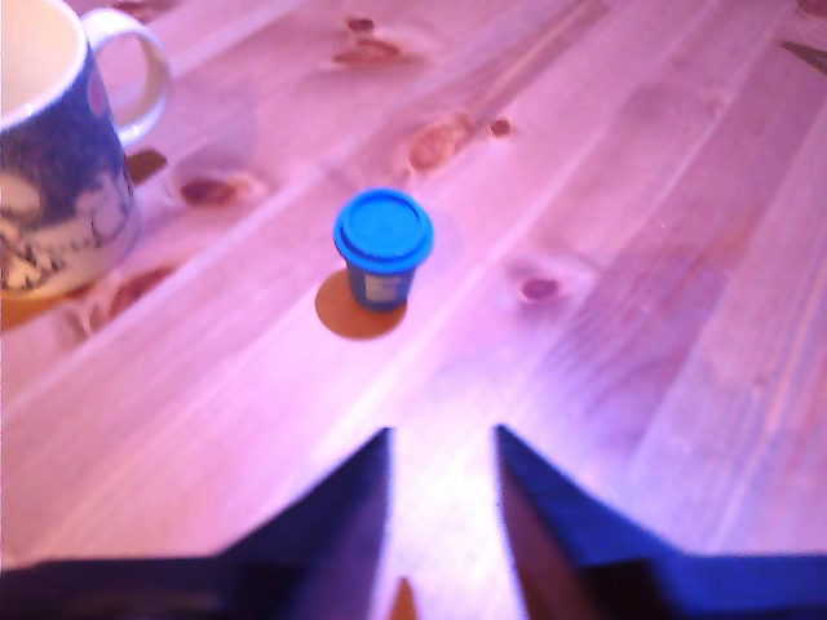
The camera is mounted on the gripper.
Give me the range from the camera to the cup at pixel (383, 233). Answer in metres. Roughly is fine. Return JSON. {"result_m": 0.21}
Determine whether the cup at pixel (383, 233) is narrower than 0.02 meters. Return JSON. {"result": false}
